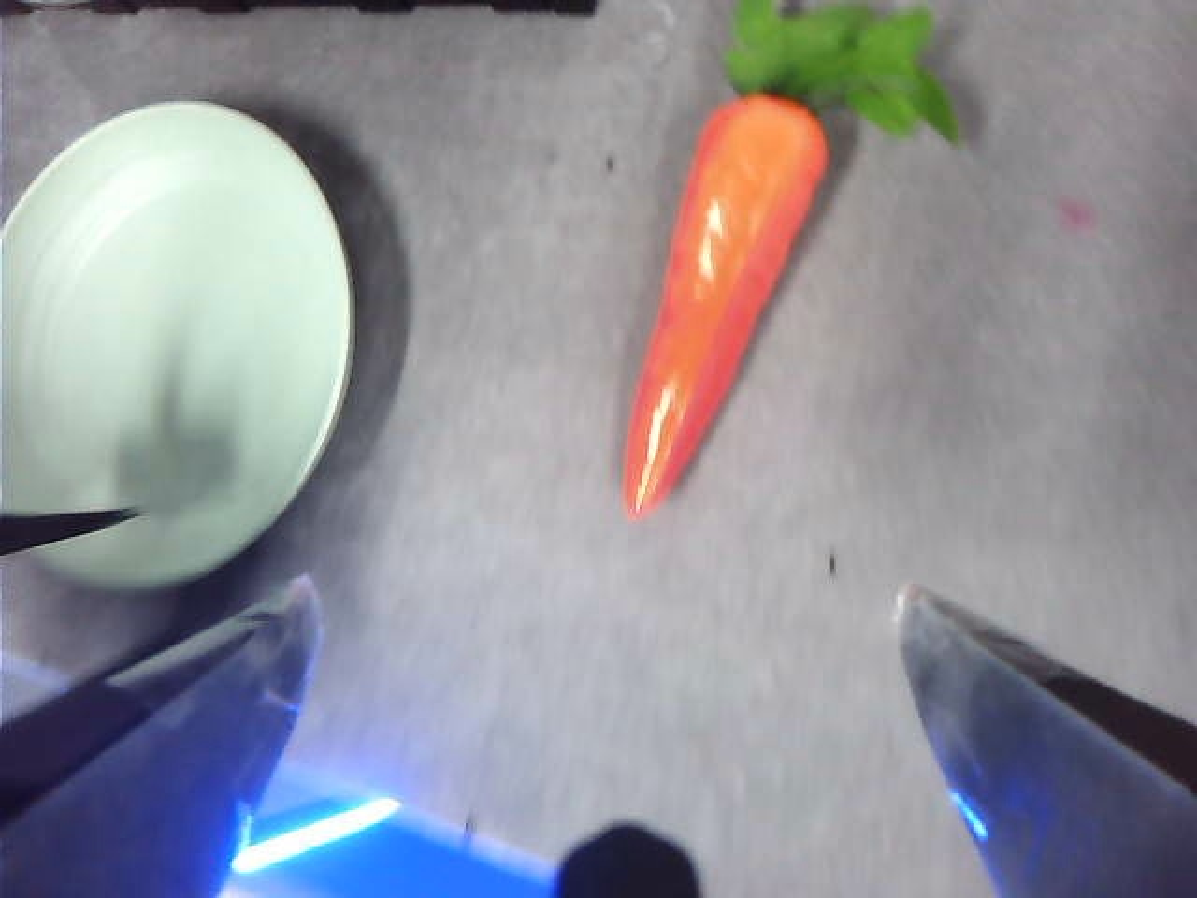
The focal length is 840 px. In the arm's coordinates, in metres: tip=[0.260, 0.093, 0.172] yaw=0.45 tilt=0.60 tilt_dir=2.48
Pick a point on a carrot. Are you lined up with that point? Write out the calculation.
Carrot: at (721, 283)
Spot straight below the gripper: (750, 596)
Offset right in the picture ≈ -0.003 m
Offset up in the picture ≈ 0.099 m
Picture right, in the arm's axes = (cos(yaw), sin(yaw)) = (cos(0.45), sin(0.45)) = (0.900, 0.435)
Picture up, in the arm's axes = (-sin(yaw), cos(yaw)) = (-0.435, 0.900)
Move = offset right × picture right + offset up × picture up = -0.003 × (0.900, 0.435) + 0.099 × (-0.435, 0.900) = (-0.046, 0.088) m
Target = tip + move = (0.260, 0.093) + (-0.046, 0.088) = (0.214, 0.181) m
Distance to move = √((-0.046)² + 0.088²) = 0.099 m
Lined up (within 0.02 m)? 0.099 ≥ 0.02, so no
